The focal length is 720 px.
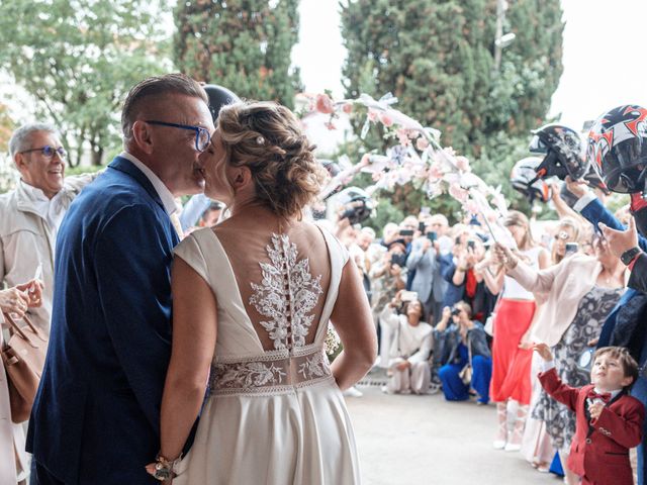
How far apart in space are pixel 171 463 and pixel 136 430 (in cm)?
12

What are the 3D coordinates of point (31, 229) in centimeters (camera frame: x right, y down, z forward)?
(-150, -7, 372)

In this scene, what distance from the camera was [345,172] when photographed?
6.11 m

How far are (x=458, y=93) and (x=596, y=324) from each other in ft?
42.2

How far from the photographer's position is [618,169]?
9.57 ft

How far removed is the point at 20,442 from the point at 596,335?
11.0ft

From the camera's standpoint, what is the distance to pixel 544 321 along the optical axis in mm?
4863

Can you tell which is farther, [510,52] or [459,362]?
[510,52]

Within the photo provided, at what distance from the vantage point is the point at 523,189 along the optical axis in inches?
211

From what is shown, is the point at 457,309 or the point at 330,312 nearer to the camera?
the point at 330,312

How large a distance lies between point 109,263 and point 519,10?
17407mm

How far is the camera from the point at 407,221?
33.7 ft

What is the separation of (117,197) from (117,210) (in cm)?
5

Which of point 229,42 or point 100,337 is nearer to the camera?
point 100,337

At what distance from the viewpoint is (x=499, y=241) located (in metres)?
4.76

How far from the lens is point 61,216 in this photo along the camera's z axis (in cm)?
386

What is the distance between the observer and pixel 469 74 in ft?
55.3

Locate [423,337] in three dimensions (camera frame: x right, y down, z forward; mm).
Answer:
(1149, 1103, 8336)

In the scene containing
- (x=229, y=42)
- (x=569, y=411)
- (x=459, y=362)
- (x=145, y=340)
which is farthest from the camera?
(x=229, y=42)

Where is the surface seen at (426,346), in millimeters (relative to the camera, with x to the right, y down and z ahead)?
(1181, 1193, 8312)

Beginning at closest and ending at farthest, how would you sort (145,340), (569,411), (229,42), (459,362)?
(145,340), (569,411), (459,362), (229,42)

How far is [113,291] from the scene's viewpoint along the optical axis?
6.01ft

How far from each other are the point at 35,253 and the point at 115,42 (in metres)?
14.7
